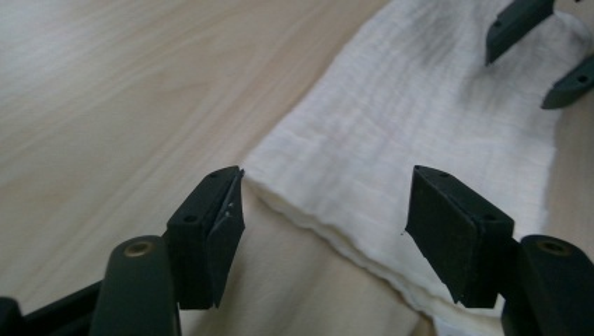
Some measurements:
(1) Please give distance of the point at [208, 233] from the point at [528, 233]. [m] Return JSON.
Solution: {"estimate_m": 0.141}
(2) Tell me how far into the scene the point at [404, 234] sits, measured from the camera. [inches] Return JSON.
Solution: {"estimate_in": 5.2}
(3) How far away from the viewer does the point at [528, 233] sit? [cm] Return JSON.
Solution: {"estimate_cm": 13.4}
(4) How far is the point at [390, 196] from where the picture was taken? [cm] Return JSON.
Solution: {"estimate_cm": 13.7}
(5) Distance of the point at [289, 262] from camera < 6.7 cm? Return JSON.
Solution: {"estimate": false}
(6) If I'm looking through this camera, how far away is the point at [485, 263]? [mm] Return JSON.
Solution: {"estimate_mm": 65}
